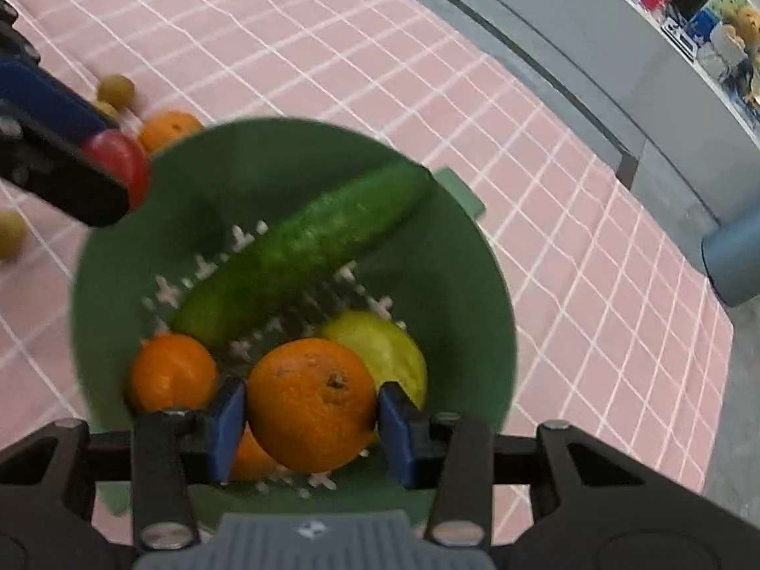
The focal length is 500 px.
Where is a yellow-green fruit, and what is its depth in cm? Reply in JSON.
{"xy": [388, 345], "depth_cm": 21.6}
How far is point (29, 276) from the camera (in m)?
0.241
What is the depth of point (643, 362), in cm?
34.0
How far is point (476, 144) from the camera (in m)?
0.380
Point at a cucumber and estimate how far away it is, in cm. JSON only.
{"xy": [295, 252], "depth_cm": 22.0}
